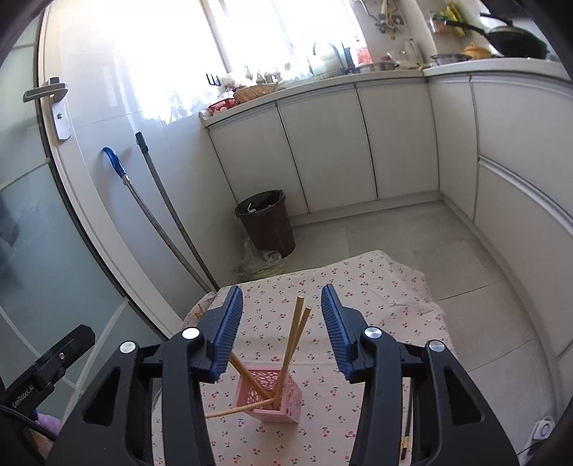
- From the camera's view, compared with the cherry-print cloth seen at (393, 296), is the pink perforated holder seen at (283, 414) right or left?
- left
- Given that the cherry-print cloth seen at (393, 296) won't move, must the dark bin seen at (267, 225) go left or right to reach it?
- right
- Assuming the dark bin seen at (267, 225) stays put, should the pink perforated holder seen at (283, 414) be carried down or up in the picture to reach it?
- up
- Seen from the camera, does the dark bin seen at (267, 225) have to move closer or farther to get over to the cherry-print cloth seen at (393, 296)?
- closer
- Where is the cherry-print cloth seen at (393, 296) vertically in the frame compared to the pink perforated holder seen at (283, 414), up or down?
- up
- Is the dark bin seen at (267, 225) too wide for the robot's fingers, which open to 5.7 inches? Return a boolean.
- true
- Look at the pink perforated holder seen at (283, 414). Is the cherry-print cloth seen at (393, 296) closer to the camera than that, or farther?
- farther
